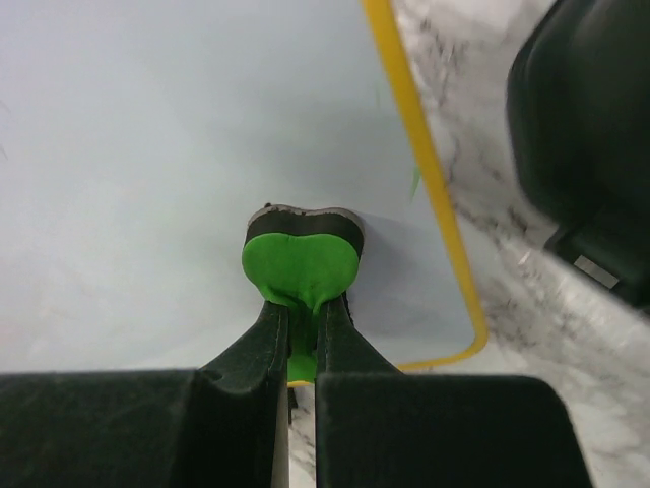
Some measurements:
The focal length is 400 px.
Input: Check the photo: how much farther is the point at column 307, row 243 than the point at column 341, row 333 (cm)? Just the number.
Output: 2.3
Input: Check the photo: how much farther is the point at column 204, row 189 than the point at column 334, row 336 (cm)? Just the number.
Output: 3.1
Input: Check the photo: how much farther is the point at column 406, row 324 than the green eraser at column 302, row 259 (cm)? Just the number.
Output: 5.2
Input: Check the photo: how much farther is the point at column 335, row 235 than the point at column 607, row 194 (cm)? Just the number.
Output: 3.2
